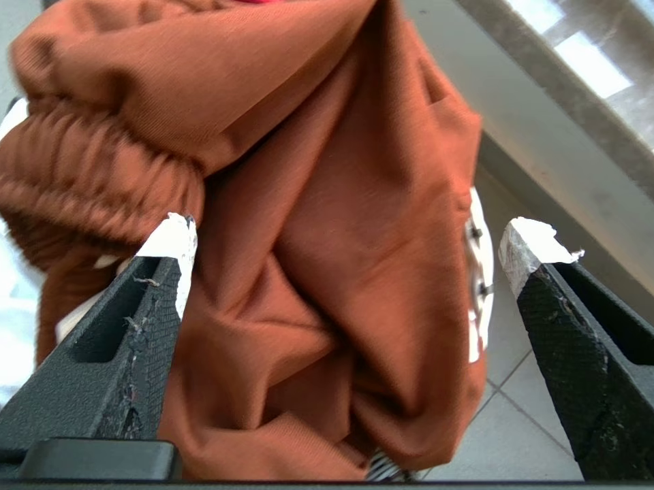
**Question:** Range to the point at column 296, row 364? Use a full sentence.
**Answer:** The point at column 296, row 364 is at a depth of 7.8 inches.

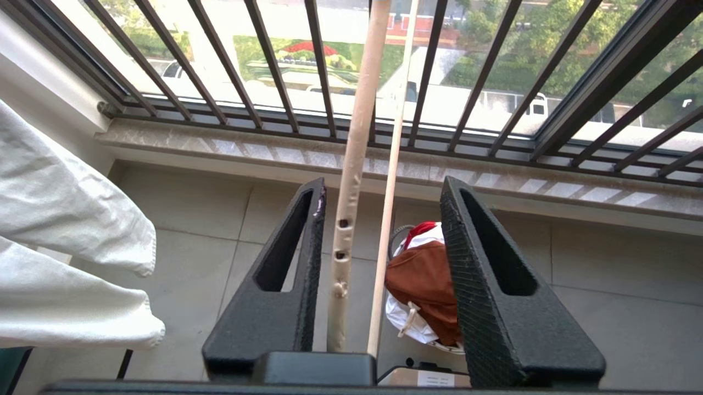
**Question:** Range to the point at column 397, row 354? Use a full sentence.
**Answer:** The point at column 397, row 354 is at a depth of 49.1 inches.

